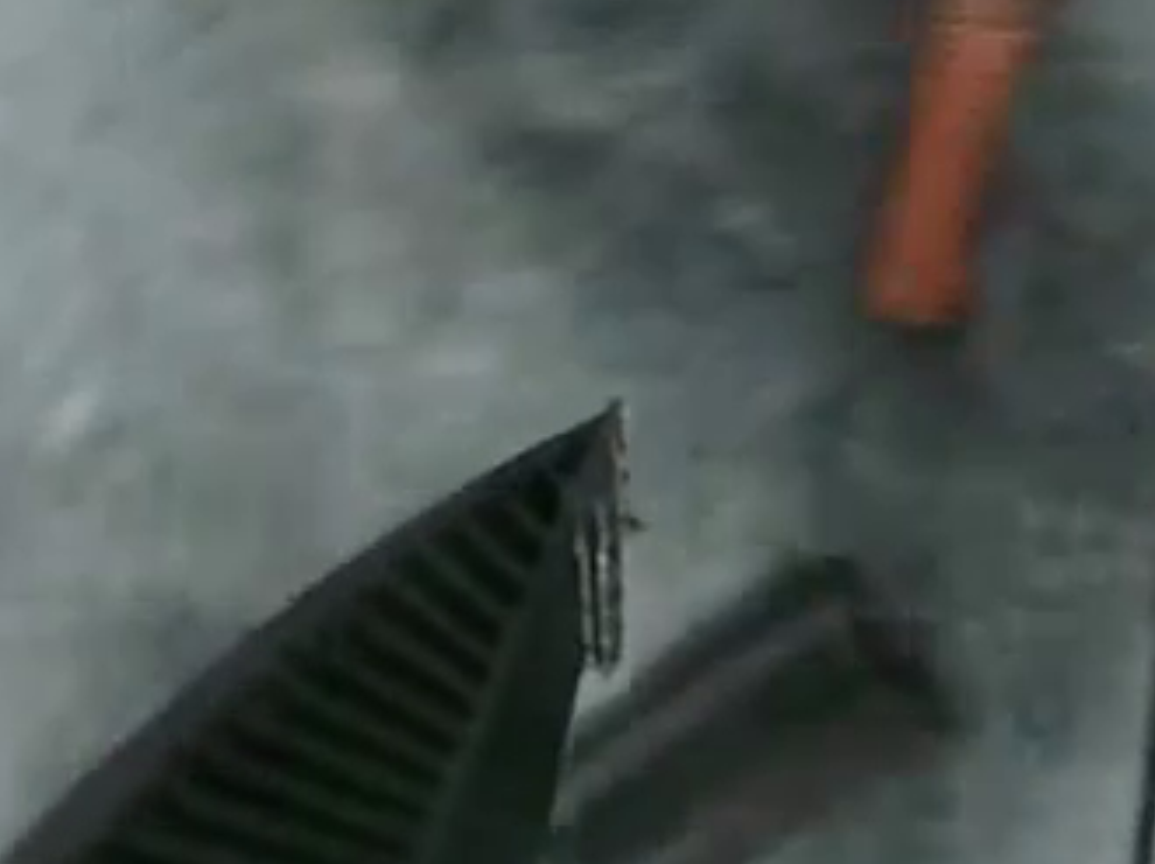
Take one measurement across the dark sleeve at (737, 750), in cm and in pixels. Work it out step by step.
True size ~ 1.9 cm
Edges: (672, 647), (792, 835)
Size in pixels = sqrt((792 - 672)**2 + (835 - 647)**2) = 223 px
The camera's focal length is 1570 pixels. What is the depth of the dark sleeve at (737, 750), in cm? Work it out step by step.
Depth = focal length * true size / size in pixels = 1570 * 1.9 / 223 = 13.4 cm
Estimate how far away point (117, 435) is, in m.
0.169
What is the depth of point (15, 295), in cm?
17.2
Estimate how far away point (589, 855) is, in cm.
14.4
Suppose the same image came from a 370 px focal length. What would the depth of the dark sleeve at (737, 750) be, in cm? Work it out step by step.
Depth = focal length * true size / size in pixels = 370 * 1.9 / 223 = 3.2 cm
